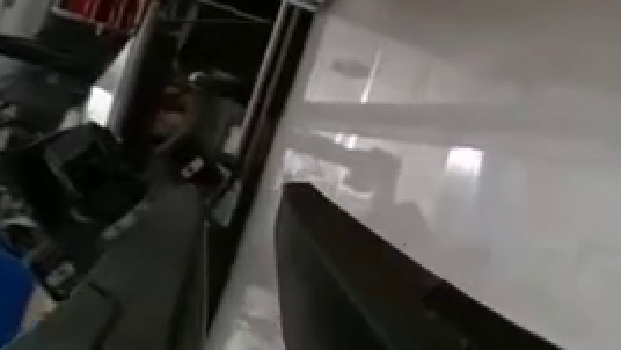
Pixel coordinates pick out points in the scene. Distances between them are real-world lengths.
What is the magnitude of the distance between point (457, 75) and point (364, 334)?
0.42 m

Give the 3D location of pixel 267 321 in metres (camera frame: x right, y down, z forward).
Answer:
(-0.040, 0.126, 0.673)

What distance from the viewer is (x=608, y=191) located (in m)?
0.33

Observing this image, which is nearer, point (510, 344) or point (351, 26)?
point (510, 344)

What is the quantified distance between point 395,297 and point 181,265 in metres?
0.02

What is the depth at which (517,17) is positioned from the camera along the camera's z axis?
43.0 cm

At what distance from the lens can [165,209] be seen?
0.09 m

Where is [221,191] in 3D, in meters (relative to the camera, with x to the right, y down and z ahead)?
(-0.102, 0.018, 0.843)

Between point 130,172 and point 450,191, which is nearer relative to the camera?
point 450,191

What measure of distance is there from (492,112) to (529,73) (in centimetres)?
3.3

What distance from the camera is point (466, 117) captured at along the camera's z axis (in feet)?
1.49

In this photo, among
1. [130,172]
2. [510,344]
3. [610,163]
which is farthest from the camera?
[130,172]

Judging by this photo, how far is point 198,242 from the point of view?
3.45 inches

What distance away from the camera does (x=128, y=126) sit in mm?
1252

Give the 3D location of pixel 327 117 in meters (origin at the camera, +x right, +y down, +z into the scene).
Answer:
(0.013, -0.053, 0.687)

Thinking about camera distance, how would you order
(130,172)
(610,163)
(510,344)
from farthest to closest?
(130,172), (610,163), (510,344)

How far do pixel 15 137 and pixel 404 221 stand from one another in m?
0.38

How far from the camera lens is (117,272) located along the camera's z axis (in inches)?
2.95

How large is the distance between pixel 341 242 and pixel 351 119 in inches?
21.50

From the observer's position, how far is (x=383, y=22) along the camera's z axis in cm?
62.0

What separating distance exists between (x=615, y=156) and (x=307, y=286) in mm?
270

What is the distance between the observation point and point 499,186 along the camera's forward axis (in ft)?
1.32

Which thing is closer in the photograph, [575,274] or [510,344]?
[510,344]
